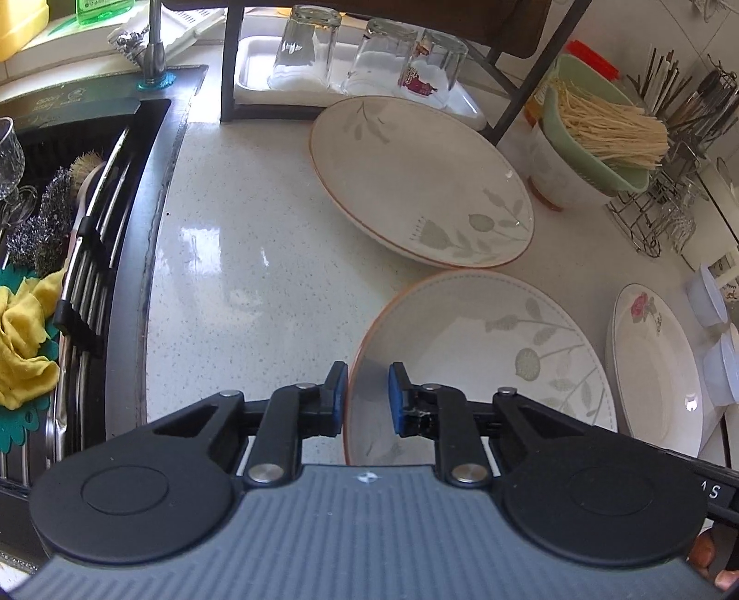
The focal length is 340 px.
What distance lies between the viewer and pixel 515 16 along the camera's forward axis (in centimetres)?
26.7

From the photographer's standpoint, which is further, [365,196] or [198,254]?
[365,196]

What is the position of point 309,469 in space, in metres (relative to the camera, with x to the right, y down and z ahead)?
(-0.012, 0.035, 0.061)

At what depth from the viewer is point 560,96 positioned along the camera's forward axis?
248 millimetres

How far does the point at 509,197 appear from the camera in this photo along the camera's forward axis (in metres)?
0.27

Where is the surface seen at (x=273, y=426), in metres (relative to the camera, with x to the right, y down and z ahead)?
(-0.023, 0.033, 0.077)

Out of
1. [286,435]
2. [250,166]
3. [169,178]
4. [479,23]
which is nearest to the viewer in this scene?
[286,435]

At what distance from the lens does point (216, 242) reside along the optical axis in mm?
196

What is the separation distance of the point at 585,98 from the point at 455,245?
0.23 meters

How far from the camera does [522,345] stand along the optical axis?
20.2 cm

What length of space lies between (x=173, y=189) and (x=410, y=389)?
203 millimetres

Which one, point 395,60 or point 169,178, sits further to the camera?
point 395,60

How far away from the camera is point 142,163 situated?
0.22 m

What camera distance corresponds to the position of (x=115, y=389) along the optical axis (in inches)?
5.38

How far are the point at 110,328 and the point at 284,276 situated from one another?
10.9 cm

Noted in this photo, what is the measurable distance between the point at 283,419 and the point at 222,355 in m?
0.10

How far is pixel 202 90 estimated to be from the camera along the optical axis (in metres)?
0.27

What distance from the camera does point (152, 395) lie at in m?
0.14

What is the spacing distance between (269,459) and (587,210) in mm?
447

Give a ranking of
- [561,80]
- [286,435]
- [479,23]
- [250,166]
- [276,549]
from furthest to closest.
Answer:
1. [479,23]
2. [561,80]
3. [250,166]
4. [286,435]
5. [276,549]

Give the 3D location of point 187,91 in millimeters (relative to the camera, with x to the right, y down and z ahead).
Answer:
(-176, -193, 263)

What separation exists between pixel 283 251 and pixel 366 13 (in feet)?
0.84

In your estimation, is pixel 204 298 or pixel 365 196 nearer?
pixel 204 298
